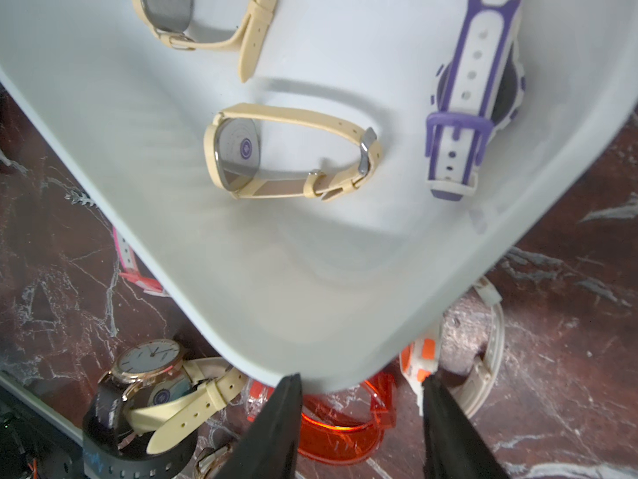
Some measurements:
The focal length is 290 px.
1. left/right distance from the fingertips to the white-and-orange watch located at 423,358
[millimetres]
right 25 millimeters
